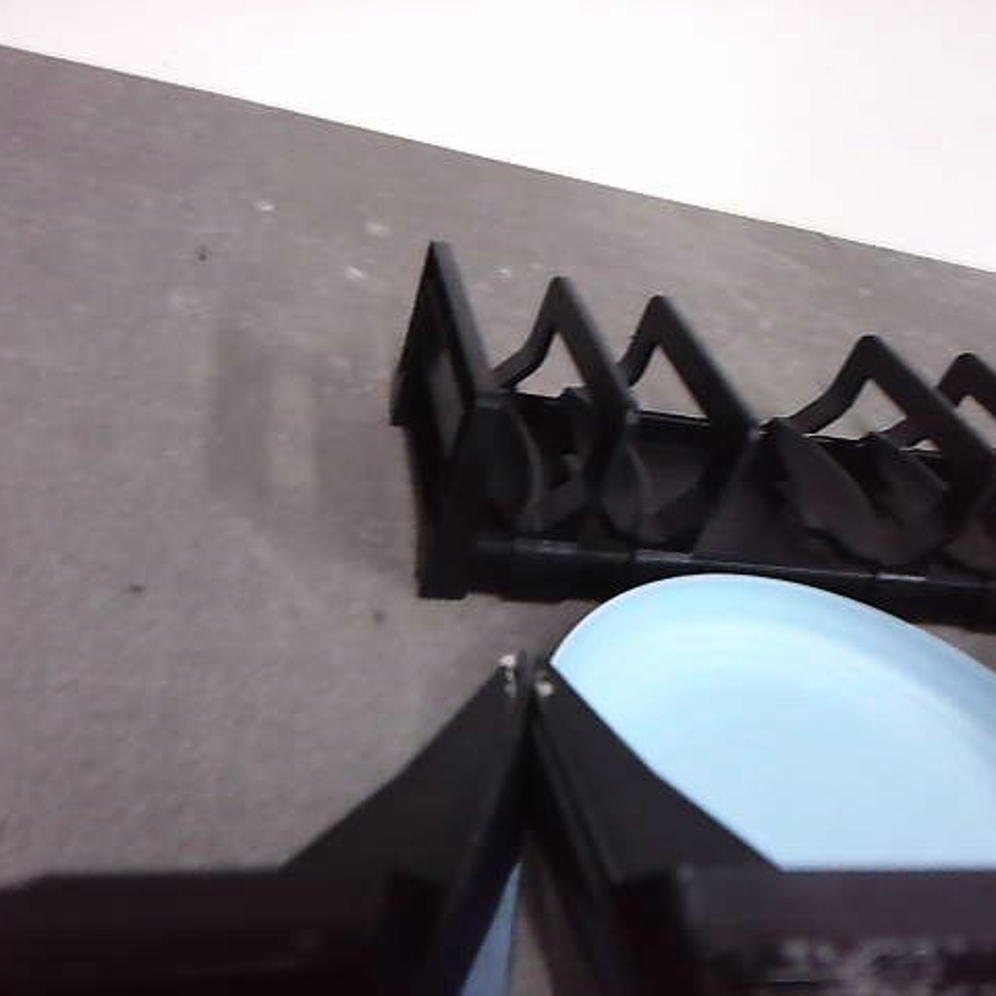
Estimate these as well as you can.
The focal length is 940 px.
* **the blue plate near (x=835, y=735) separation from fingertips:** 22.3 centimetres.
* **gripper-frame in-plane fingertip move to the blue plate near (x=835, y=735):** 10.5 centimetres right, then 11.6 centimetres down.
